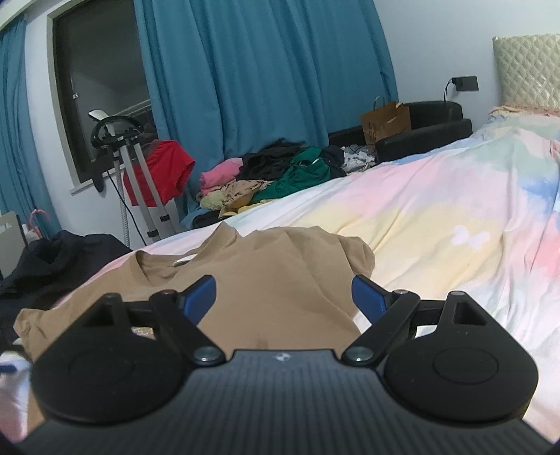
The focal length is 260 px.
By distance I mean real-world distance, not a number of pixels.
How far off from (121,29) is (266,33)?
104.9 centimetres

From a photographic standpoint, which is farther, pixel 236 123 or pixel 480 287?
pixel 236 123

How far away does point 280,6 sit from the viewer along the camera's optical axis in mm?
1229

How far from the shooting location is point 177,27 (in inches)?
43.31

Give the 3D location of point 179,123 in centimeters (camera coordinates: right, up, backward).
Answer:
(-58.4, 53.2, -127.7)

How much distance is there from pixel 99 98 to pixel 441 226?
1965 mm

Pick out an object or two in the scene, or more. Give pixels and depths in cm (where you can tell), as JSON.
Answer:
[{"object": "quilted headboard", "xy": [528, 69]}, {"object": "pastel bedsheet", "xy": [437, 217], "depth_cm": 37.2}, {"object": "tan T-shirt", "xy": [265, 266], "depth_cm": 30.7}, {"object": "red shirt", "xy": [158, 172], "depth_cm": 106.6}]

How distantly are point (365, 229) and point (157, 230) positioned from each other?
0.898 meters

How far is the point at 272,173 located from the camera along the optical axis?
123.1 centimetres

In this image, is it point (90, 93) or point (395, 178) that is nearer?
point (395, 178)

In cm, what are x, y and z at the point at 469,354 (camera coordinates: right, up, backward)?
(4.7, -3.4, -4.7)

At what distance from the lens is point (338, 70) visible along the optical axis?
4.831 feet

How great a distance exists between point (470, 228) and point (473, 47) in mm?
1292

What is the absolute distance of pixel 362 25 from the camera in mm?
1395

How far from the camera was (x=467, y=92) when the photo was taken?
1074 mm

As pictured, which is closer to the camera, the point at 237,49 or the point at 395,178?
the point at 395,178

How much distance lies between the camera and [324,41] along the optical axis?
4.523 ft

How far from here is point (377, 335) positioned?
0.066 metres
